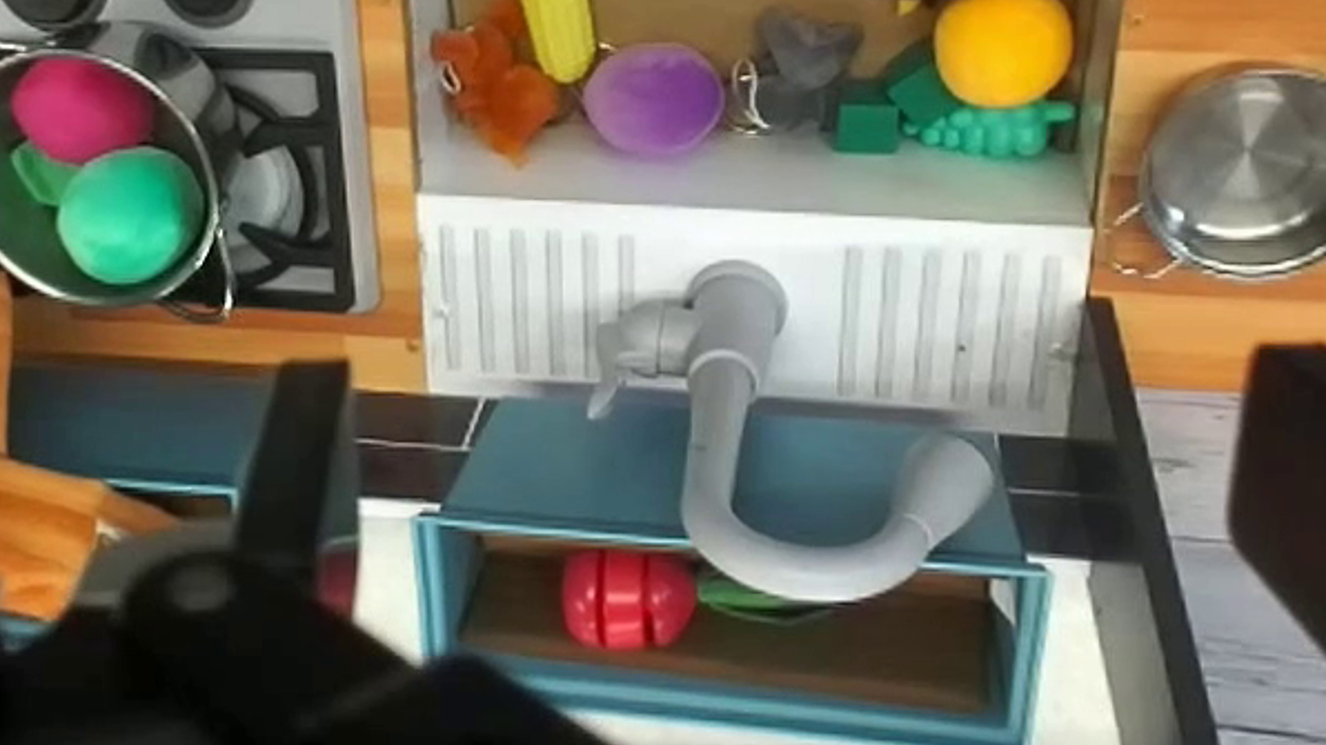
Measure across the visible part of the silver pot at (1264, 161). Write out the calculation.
Actual size ~ 9.8 cm
Opposite edges: (1264, 65), (1264, 279)
Apparent size = 279 - 65 = 214 px
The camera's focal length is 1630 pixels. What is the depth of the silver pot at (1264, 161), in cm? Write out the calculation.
Depth = focal length * actual size / apparent size = 1630 * 9.8 / 214 = 74.6 cm
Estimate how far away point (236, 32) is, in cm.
79.0
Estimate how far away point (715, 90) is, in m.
0.846
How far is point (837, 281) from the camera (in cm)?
79.4
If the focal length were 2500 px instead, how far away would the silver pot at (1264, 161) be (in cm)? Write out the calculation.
Depth = focal length * actual size / apparent size = 2500 * 9.8 / 214 = 114.5 cm
